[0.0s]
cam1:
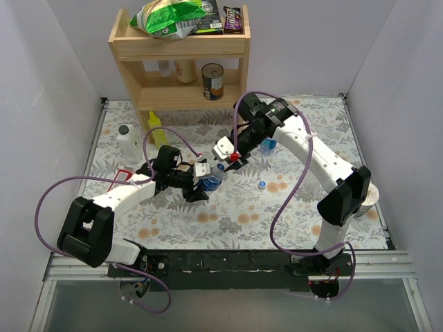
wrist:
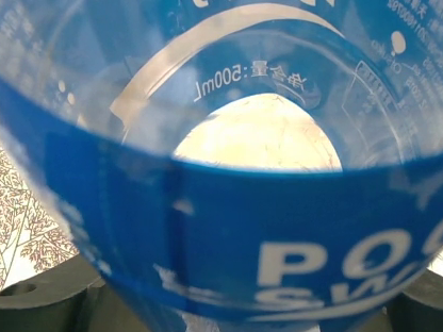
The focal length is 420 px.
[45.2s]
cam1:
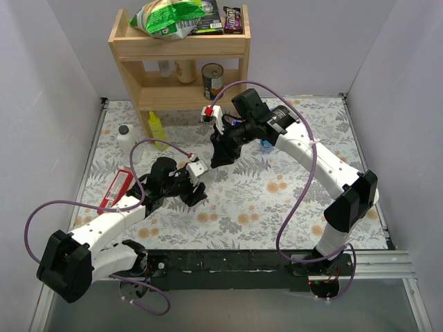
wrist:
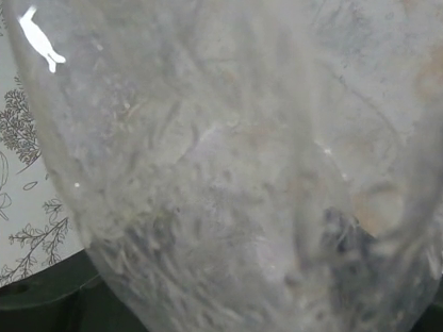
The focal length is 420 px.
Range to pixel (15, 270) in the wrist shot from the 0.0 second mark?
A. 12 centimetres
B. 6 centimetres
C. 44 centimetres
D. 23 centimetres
D.

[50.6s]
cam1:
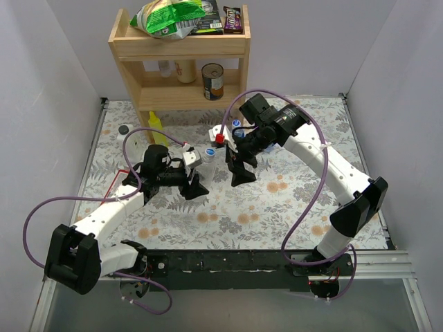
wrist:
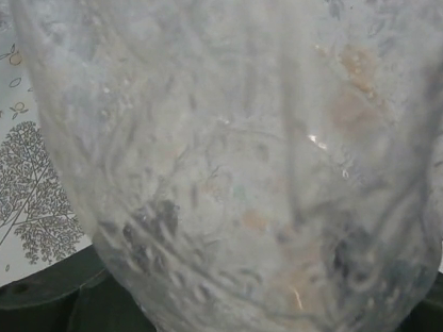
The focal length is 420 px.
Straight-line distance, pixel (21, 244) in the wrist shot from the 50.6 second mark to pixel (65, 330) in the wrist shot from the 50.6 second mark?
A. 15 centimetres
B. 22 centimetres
B.

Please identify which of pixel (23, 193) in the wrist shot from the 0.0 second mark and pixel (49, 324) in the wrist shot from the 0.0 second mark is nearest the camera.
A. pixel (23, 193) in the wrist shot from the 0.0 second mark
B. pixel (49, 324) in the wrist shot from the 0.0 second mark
B.

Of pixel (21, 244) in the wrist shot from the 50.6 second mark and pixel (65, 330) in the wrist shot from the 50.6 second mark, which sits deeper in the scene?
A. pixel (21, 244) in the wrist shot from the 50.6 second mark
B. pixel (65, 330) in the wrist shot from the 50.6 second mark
A.

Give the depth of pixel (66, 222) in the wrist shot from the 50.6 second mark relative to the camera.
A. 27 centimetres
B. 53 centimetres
A.

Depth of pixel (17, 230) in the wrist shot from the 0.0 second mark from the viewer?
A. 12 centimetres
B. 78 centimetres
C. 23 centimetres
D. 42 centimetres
C.

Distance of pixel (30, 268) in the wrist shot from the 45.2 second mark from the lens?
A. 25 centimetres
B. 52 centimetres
A.

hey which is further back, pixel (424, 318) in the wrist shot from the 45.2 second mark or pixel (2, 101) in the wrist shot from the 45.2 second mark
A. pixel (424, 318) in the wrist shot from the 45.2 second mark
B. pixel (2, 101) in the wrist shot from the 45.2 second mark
B.

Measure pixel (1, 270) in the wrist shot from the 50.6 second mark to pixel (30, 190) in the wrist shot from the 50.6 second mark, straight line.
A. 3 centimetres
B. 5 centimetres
B.

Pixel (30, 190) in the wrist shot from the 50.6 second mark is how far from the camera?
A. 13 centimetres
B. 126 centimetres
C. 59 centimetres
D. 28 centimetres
D.

